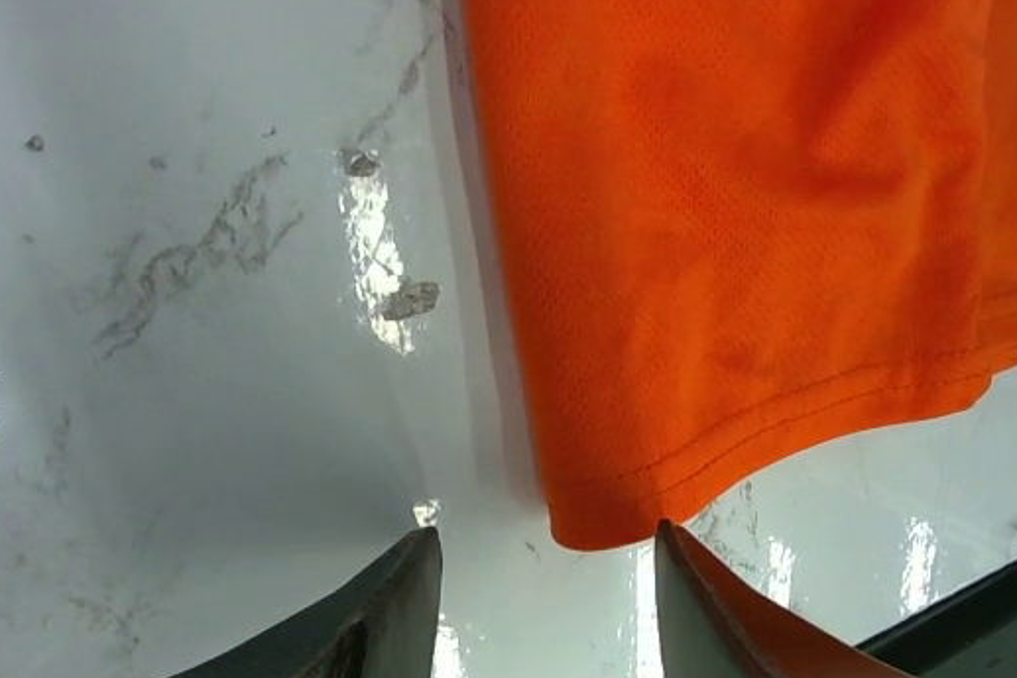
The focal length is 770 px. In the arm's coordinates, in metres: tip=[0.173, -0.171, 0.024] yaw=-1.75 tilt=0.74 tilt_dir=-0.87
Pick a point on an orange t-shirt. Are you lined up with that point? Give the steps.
Orange t-shirt: pixel (791, 197)
Where the gripper would land if lowered straight down: (500, 514)
Gap right in the image ≈ 0.065 m
Gap up in the image ≈ 0.064 m
Image right, in the arm's axes = (cos(yaw), sin(yaw)) = (cos(-1.75), sin(-1.75)) = (-0.178, -0.984)
Image up, in the arm's axes = (-sin(yaw), cos(yaw)) = (0.984, -0.178)
Move = gap right × image right + gap up × image up = 0.065 × (-0.178, -0.984) + 0.064 × (0.984, -0.178) = (0.051, -0.075) m
Goal = tip + move = (0.173, -0.171) + (0.051, -0.075) = (0.224, -0.246) m
Length of the move = √(0.051² + (-0.075)²) = 0.091 m
Lined up (within 0.02 m)? 0.091 ≥ 0.02, so no
